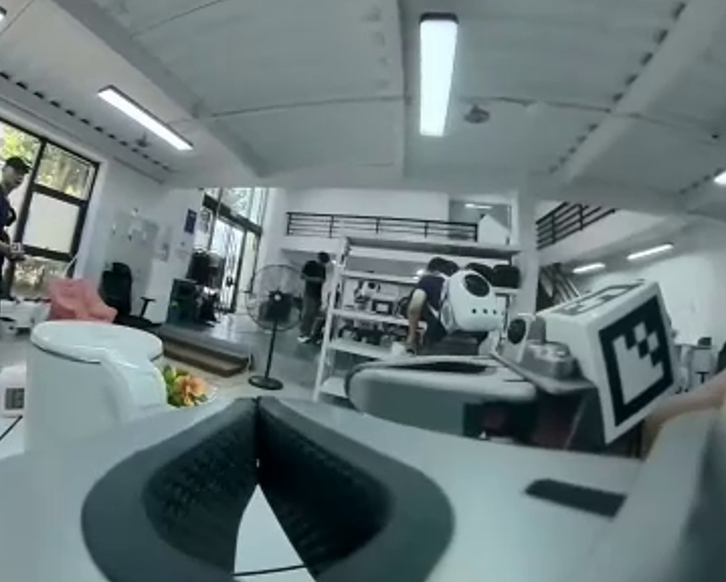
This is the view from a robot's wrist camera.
Question: For this photo, is the white kettle located at (94, 380) or the point at (514, 298) closer to the camera? Answer in JSON.
Answer: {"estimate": "white kettle located at (94, 380)"}

Question: In terms of distance to the camera, which is greater: the point at (276, 249) or the point at (138, 195)? Answer in JSON.
Answer: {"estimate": "point at (276, 249)"}

Question: Checking: how far is the point at (476, 93) from my camera right now (cm)? Answer in JSON.
Answer: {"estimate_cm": 230}

Question: I need to know: is the point at (496, 399) nearer the camera than the point at (336, 132) is? Answer in JSON.
Answer: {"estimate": true}

